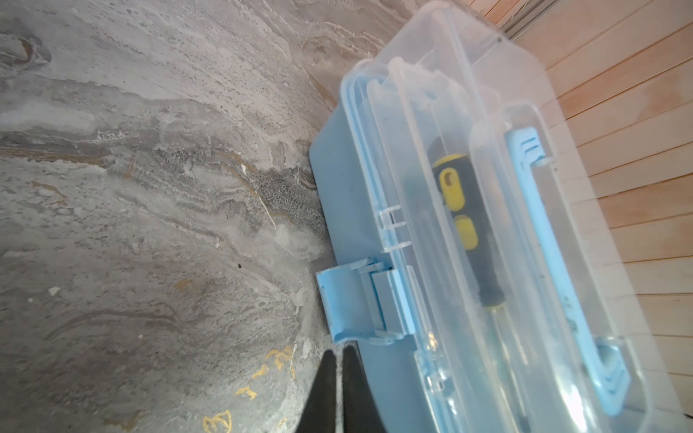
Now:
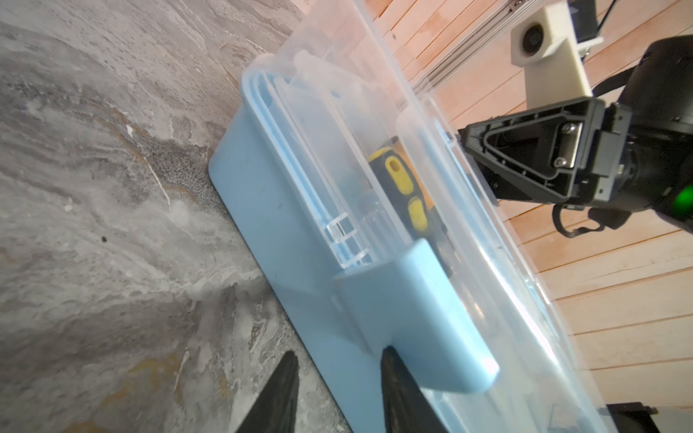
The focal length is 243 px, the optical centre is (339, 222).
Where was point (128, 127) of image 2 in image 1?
[242, 166]
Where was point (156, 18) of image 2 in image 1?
[249, 40]
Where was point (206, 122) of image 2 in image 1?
[296, 140]
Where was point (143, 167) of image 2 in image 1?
[256, 200]
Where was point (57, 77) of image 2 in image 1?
[195, 135]
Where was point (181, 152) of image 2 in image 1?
[279, 179]
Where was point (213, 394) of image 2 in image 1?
[313, 374]
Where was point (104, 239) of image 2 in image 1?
[239, 266]
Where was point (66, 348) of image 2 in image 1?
[230, 342]
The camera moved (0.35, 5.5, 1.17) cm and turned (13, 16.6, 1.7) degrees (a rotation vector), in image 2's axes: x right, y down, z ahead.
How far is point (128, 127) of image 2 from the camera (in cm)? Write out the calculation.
In image 1: (242, 166)
Lens distortion: small
Without the rotation = (242, 166) rotated by (-13, -16.6, -1.7) degrees = (150, 222)
Disparity in y = 222 - 127 = 95 px
Pixels from centre = 222 - 222 = 0 px
Depth = (focal length * move down - pixels from centre * move ahead) / disparity = (243 * 5.5 - 0 * 1.17) / 95 = (1336.5 - 0) / 95 = 1336.5 / 95 = 14.1 cm
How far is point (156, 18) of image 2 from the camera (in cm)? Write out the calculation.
In image 1: (249, 40)
Lens distortion: small, but non-square pixels can throw off triangulation
Depth: about 19.1 cm
